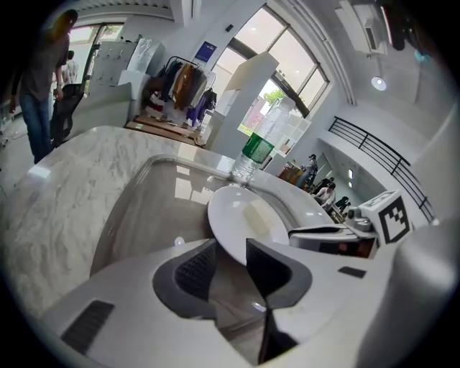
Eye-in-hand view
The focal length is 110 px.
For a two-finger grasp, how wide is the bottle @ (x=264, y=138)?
About 2.1 in.
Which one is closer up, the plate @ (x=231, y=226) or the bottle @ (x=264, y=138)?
The plate.
